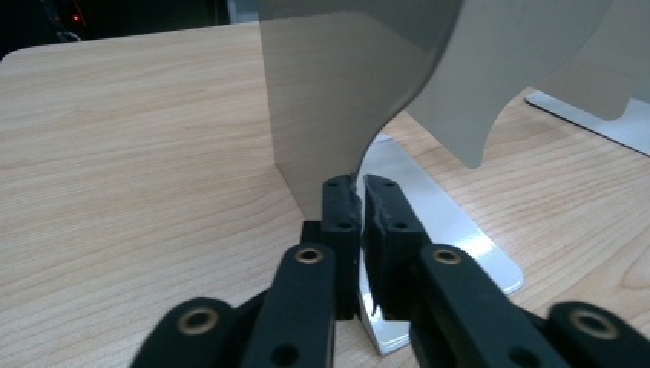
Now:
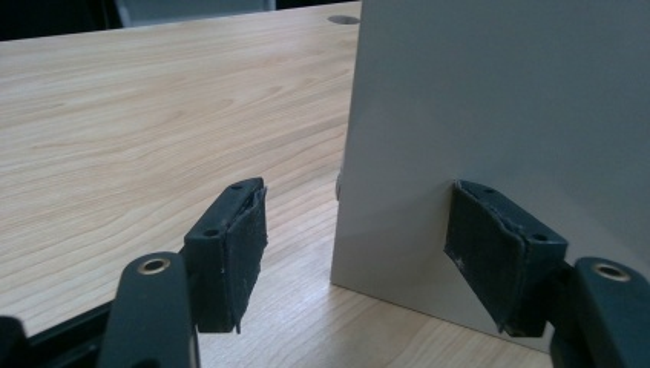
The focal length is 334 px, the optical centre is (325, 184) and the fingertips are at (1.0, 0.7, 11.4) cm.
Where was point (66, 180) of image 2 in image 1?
[214, 158]
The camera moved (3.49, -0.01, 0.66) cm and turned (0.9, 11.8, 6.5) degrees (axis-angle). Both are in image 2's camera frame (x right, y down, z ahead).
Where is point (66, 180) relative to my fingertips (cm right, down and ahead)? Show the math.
Match in image 1: (214, 158)
Lens distortion: small
Corrected for the turn = (214, 158) rotated by (-0.9, -11.8, -6.5) degrees = (129, 179)
Disparity in x = 129 - 66 = 63 px
Pixels from centre = 129 - 325 = -196 px
Depth = (focal length × move right - pixels from centre × move ahead) / disparity = (334 × 3.49 - (-196) × 0.66) / 63 = (1165.66 - (-129.36)) / 63 = 1295.02 / 63 = 20.6 cm
Right of the camera = (x - centre x) × depth / focal length = (66 - 325) × 20.6 / 334 = -16.0 cm
Down from the camera = (y - centre y) × depth / focal length = (180 - 184) × 20.6 / 334 = -0.2 cm
Offset = (right, down, depth) - fingertips = (-16.0, -0.2, 20.6) - (1.0, 0.7, 11.4) = (-17.0, -0.9, 9.2) cm
Would closing now pinch that exact spot? no
